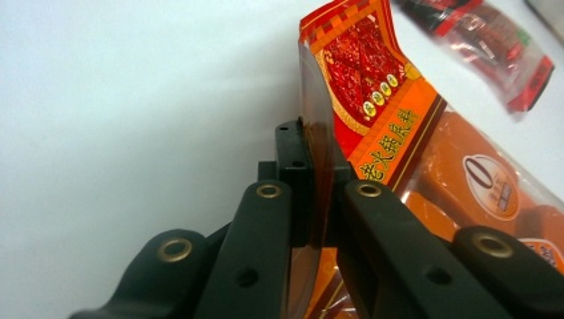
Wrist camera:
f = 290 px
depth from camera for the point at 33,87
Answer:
11.5 centimeters
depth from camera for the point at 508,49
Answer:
23.0 centimeters
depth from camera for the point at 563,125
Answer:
25.0 centimeters
